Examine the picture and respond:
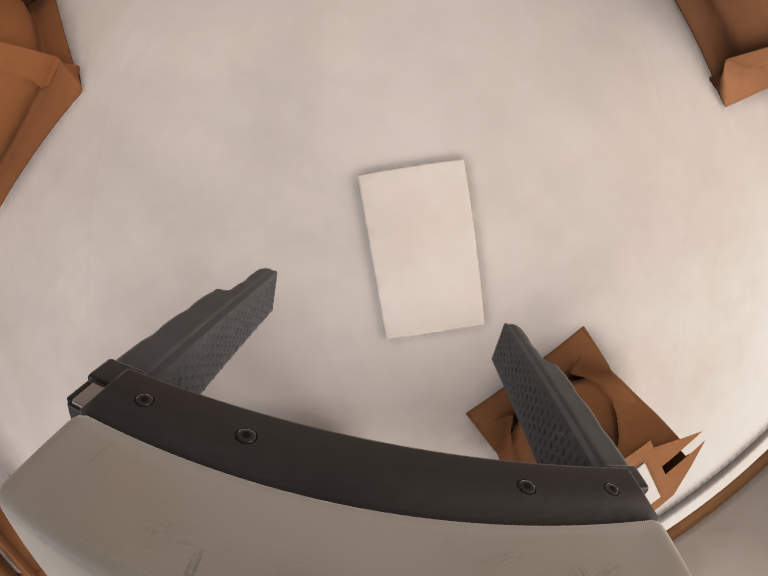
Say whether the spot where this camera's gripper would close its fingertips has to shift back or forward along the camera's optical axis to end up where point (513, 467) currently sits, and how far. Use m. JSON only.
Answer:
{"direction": "back", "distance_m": 0.133}

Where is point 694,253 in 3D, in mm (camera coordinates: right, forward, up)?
(293, 272, 33)

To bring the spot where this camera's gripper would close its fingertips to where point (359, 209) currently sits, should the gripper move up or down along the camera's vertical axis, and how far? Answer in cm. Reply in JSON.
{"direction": "up", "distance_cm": 7.5}

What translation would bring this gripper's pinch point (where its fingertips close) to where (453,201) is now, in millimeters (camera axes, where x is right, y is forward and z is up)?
(49, 62, 80)

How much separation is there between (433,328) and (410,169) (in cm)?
12.3

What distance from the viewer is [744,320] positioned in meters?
0.284

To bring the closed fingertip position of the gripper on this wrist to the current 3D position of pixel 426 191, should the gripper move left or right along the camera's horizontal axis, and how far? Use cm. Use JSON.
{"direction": "right", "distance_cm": 2.9}

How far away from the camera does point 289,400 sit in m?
0.323

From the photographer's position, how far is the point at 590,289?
286 millimetres

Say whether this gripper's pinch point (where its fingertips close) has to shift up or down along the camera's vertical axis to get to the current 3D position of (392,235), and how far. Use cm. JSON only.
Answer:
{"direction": "up", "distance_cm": 5.5}

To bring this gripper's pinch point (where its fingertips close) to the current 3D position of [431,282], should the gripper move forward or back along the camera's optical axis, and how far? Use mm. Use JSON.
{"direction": "forward", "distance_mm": 78}

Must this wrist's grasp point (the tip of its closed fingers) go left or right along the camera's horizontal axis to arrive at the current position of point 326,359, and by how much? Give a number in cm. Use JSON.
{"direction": "left", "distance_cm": 5.0}

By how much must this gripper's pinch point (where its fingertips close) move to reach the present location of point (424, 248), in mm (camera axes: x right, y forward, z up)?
(28, 72, 45)

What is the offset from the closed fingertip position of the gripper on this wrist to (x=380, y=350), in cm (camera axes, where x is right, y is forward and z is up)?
(-0.5, 9.9, -3.5)

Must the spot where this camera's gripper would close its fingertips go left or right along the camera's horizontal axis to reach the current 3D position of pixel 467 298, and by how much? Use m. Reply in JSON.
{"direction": "right", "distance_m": 0.062}

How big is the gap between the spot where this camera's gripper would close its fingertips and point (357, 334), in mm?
102

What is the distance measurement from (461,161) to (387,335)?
0.145m

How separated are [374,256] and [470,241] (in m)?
0.073

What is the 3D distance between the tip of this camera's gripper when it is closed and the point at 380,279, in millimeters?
82

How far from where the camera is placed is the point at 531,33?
0.237 meters
